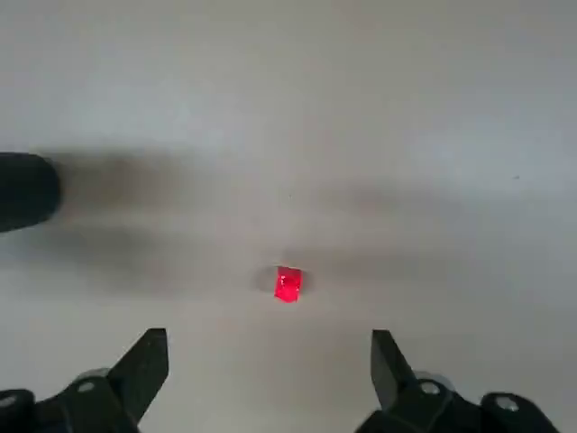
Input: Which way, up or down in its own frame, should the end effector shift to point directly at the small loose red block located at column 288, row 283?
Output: down
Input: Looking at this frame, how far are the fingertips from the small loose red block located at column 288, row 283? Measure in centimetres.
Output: 26.9
